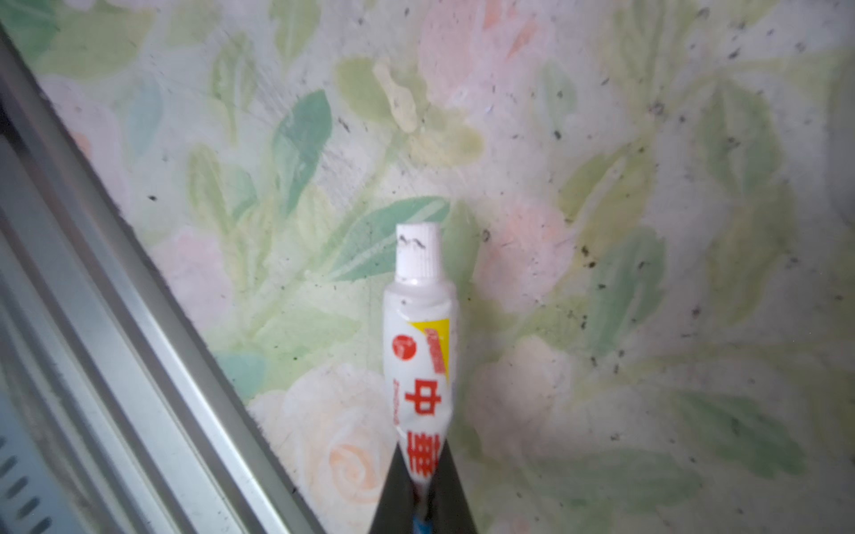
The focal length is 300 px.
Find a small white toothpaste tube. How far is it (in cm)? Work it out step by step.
Position in the image: (420, 299)
Opposite edges: (383, 362), (456, 362)
Size in pixels = 456 - 383 = 73 px
Real size: about 1.8 cm
Distance = focal length * real size / size in pixels = 300 * 1.8 / 73 = 7.4 cm
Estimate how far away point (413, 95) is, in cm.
11.3
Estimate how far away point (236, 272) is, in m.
0.127
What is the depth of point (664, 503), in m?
0.107
